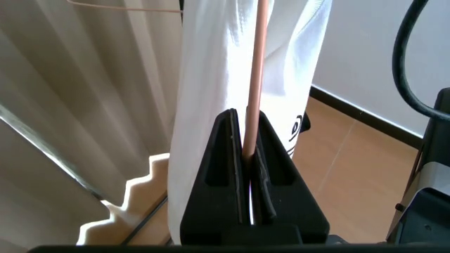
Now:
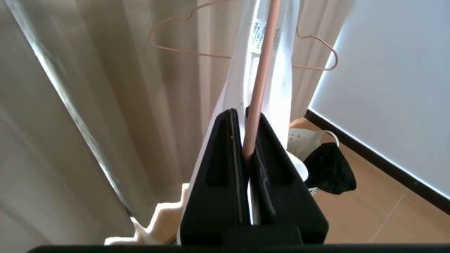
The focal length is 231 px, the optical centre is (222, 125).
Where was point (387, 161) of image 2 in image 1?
[336, 98]
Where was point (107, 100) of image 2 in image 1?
[34, 83]
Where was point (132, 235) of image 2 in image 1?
[108, 217]
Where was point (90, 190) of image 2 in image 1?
[46, 184]
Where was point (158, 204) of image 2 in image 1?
[128, 182]
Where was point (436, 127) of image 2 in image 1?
[372, 60]
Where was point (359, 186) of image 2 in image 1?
[312, 125]
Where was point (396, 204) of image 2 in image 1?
[346, 135]
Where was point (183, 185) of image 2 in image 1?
[150, 157]
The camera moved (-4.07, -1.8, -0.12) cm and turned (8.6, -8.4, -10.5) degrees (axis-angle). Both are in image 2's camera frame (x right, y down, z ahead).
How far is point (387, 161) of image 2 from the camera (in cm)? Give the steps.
Same point in image 1: (336, 98)
Lens distortion: small
Corrected for the turn = (336, 98) rotated by (-8.6, 8.4, 10.5) degrees = (382, 158)
Parallax in x = 382 - 387 = -5 px, too small to triangulate
Depth ≈ 145.6 cm
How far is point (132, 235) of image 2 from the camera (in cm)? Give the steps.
Same point in image 1: (108, 217)
Lens distortion: small
Corrected for the turn = (108, 217) rotated by (-8.6, 8.4, 10.5) degrees = (124, 232)
Parallax in x = 124 - 132 = -8 px, too small to triangulate
Depth ≈ 120.5 cm
